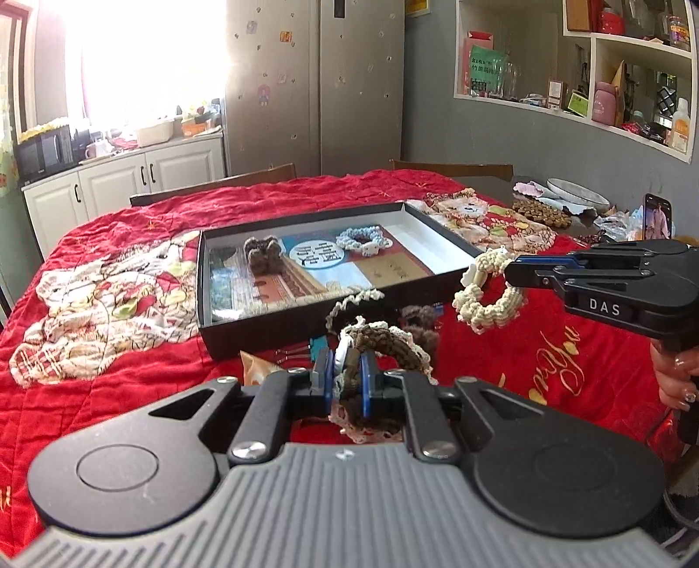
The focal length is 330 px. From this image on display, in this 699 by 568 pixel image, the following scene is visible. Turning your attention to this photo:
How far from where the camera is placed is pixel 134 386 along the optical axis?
0.230 metres

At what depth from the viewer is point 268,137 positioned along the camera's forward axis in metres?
1.378

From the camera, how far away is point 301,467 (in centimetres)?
5.5

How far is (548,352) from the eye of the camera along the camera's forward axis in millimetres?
270

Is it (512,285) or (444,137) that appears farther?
(444,137)

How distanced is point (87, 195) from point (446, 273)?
1.968 meters

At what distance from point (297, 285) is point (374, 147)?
56.23 inches

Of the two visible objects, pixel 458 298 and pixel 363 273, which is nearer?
pixel 458 298

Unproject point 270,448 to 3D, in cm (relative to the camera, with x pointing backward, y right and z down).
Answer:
(-6.0, -1.6, 3.5)

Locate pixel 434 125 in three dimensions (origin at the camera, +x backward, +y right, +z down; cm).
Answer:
(-145.2, 44.1, -75.8)

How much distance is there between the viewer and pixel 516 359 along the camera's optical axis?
0.267m

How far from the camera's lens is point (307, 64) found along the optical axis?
1.256 metres

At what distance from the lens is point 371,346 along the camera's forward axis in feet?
0.535

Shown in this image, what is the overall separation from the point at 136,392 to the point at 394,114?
169.0 centimetres

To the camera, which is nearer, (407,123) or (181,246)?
(181,246)

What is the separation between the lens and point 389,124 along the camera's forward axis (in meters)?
1.566

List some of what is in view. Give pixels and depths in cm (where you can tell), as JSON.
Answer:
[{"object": "shallow black box", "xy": [205, 306]}, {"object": "fuzzy brown scrunchie", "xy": [262, 253], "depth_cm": 37.2}, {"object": "plate", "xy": [576, 190]}, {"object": "cream scrunchie", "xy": [486, 291]}, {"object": "phone", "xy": [658, 216]}, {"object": "bead mat", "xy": [541, 212], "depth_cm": 65.8}]

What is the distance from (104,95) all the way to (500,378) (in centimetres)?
251.9
